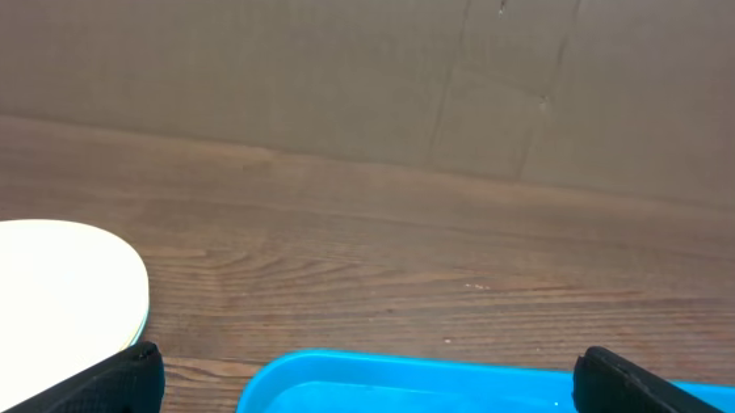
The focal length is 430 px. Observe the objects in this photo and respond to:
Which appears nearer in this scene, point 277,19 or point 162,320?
point 162,320

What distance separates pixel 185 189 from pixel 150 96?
188mm

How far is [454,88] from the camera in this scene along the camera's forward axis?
1.952 feet

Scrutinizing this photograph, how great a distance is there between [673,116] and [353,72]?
48.3 cm

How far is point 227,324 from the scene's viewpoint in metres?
0.316

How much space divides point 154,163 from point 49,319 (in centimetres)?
28.3

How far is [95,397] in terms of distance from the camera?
72mm

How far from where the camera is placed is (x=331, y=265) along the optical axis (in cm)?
39.9

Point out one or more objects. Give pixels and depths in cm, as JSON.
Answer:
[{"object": "cardboard wall", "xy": [369, 70], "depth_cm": 57.7}]

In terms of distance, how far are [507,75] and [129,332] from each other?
21.24 inches

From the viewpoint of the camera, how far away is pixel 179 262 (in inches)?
14.47

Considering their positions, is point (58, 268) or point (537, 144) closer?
point (58, 268)

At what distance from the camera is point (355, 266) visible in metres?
0.405

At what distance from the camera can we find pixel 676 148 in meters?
0.657

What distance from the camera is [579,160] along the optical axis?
25.85 inches

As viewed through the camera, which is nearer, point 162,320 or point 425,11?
point 162,320

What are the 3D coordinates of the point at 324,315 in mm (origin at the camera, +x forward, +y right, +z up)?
(342, -34, -88)

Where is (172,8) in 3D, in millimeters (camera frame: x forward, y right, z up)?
(528, -240, 244)
